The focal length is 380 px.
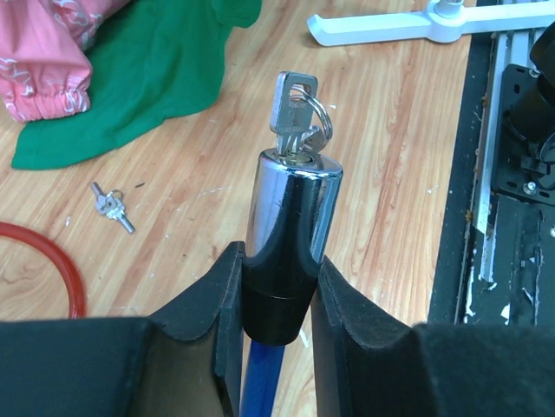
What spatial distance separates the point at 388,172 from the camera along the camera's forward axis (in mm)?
404

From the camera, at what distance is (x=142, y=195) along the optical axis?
38.1 centimetres

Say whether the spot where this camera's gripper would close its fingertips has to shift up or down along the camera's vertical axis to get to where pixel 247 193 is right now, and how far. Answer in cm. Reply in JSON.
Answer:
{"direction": "up", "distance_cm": 3.6}

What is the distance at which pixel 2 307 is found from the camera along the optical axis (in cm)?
32.8

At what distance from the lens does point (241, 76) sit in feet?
1.50

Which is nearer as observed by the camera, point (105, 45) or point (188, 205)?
point (188, 205)

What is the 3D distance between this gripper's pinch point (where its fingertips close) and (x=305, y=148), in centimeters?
5.5

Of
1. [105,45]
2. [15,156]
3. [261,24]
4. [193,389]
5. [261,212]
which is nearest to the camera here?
[193,389]

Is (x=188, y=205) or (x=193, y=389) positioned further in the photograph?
(x=188, y=205)

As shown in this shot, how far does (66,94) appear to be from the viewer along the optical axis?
0.40 m

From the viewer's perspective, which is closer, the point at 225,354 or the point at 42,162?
the point at 225,354

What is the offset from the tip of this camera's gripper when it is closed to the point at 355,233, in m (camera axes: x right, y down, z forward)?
(0.074, 0.005, 0.221)

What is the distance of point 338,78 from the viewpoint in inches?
18.18

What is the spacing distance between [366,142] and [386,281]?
0.520ft

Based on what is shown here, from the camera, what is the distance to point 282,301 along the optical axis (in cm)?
11.1

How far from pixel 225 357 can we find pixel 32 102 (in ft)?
1.38

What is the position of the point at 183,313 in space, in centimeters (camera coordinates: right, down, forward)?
(-2.1, 2.3, 8.4)

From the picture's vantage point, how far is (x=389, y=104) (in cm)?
44.6

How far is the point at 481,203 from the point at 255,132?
0.26 m

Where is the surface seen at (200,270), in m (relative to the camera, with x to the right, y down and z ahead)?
(-0.071, 0.057, 0.349)

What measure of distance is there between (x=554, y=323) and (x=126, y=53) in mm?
547

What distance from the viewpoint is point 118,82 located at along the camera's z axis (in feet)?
1.45

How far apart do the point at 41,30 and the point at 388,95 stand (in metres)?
0.37

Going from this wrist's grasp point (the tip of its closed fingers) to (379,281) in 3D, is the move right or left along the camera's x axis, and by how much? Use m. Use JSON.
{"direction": "right", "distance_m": 0.093}

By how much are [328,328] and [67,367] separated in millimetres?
58

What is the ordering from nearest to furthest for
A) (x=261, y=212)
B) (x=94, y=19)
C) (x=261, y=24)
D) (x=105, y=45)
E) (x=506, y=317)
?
(x=261, y=212), (x=506, y=317), (x=94, y=19), (x=105, y=45), (x=261, y=24)

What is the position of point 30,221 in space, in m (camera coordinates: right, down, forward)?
(-0.238, 0.013, 0.364)
